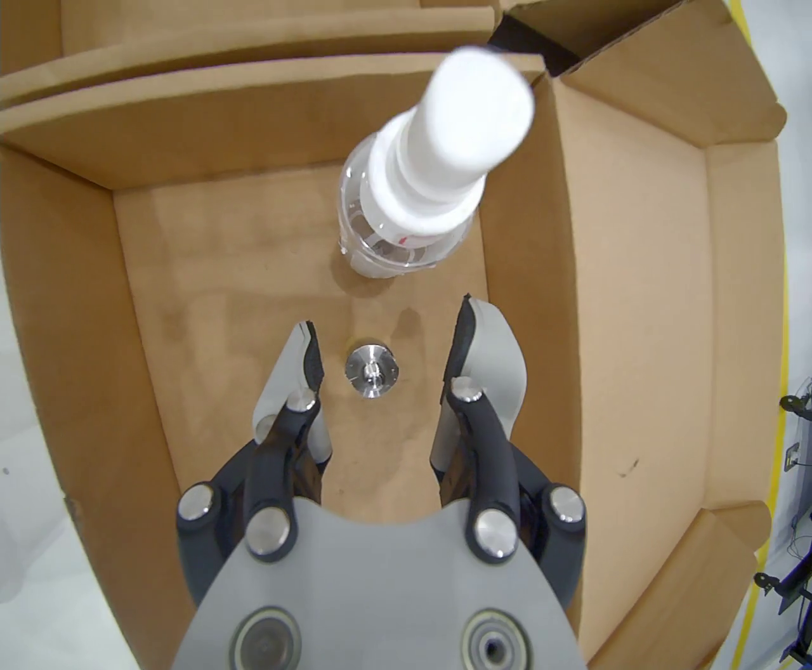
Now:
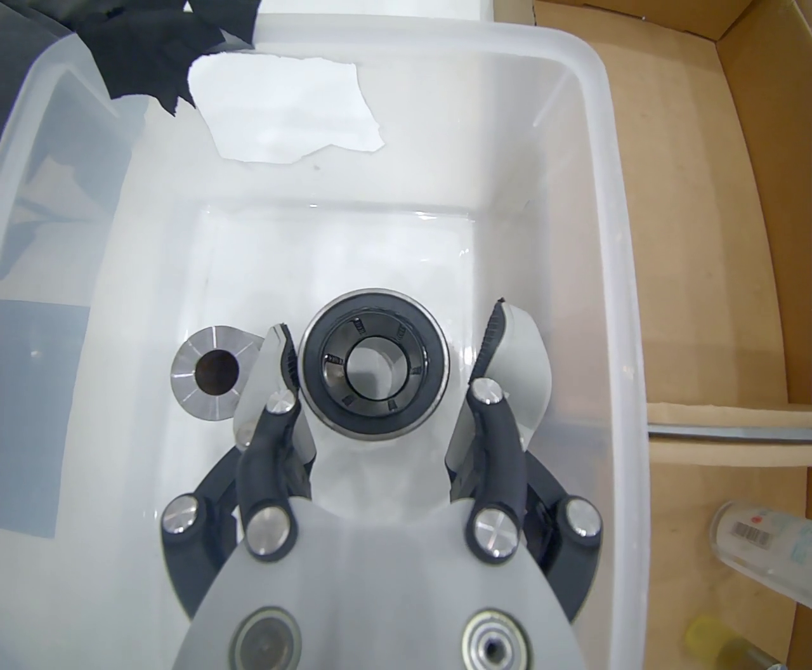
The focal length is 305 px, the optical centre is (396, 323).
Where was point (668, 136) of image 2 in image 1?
out of view
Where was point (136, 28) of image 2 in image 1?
out of view
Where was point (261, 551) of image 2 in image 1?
on the gripper
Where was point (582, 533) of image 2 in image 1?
on the gripper
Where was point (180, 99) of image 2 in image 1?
out of view
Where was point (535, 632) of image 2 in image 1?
on the gripper
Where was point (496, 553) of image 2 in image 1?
on the gripper
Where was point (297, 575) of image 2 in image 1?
on the gripper
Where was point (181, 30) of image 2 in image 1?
out of view
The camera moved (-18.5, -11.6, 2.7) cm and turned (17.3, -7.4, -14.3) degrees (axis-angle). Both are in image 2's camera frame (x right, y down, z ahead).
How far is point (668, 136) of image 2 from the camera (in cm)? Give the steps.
Match in image 1: out of view, so can't triangulate
Depth ~ 20.0 cm
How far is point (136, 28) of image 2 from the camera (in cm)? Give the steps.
Match in image 1: out of view, so can't triangulate
Depth ~ 9.0 cm
